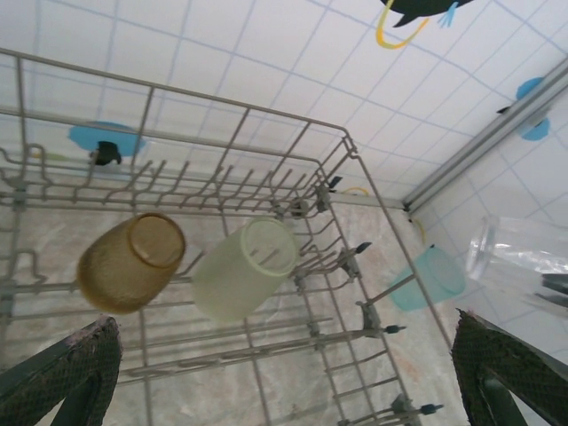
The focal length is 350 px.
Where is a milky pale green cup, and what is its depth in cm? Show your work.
Location: (244, 269)
Edge pixels: (220, 242), (269, 296)
Size in pixels = sqrt((269 - 220)^2 + (296 - 242)^2) = 73 px
Physical size: about 6.8 cm
Distance from the camera = focal length * physical size / size in pixels = 350 * 6.8 / 73 = 32.6 cm
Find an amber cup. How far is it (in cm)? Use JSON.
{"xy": [131, 261], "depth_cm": 25.8}
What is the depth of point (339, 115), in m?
0.530
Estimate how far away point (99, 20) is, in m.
0.337
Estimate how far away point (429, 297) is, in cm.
36.1
